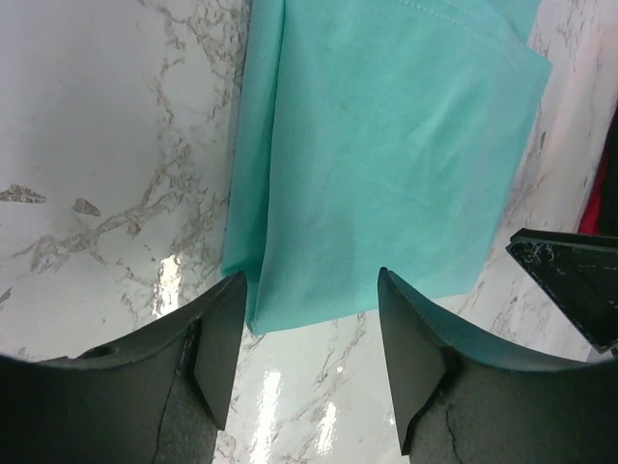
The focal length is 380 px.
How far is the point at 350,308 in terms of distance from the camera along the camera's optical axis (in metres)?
0.22

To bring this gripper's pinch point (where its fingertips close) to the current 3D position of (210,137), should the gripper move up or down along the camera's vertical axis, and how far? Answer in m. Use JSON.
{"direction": "up", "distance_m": 0.059}

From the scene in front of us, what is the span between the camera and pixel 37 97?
0.12 metres

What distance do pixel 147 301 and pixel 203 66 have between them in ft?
0.33

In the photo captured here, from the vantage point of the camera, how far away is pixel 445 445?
0.243ft

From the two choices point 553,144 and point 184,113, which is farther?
point 553,144

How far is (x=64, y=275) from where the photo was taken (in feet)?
0.46

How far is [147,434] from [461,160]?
0.24 meters

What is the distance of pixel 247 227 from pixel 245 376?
89 millimetres

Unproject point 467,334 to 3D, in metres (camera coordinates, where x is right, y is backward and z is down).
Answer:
(0.034, -0.085, 0.023)

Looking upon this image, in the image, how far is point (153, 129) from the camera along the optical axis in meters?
0.14

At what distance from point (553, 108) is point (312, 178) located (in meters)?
0.26

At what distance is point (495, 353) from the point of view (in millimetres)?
71

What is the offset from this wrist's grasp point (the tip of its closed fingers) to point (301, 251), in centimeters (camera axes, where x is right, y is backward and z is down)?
(-0.4, -3.3, -1.0)

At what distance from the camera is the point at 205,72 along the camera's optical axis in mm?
148

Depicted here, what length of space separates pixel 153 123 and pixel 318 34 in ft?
0.26

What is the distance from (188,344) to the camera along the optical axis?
82mm

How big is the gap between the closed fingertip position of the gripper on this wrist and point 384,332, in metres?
0.04

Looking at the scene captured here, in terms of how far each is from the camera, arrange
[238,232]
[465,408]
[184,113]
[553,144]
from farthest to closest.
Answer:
[553,144] → [238,232] → [184,113] → [465,408]

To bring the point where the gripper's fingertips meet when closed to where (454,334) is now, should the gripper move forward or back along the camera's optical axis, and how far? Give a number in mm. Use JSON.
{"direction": "back", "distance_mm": 65}

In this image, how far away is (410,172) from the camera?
0.22m

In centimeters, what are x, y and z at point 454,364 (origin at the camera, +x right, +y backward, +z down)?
(2.5, -6.8, 2.4)

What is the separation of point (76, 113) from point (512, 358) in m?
0.15

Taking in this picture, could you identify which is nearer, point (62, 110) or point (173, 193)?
point (62, 110)

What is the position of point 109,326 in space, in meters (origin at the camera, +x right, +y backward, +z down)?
(-0.085, -0.156, 0.038)

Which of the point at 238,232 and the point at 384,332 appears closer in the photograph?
the point at 384,332

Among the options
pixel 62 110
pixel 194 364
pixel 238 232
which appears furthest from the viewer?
pixel 238 232
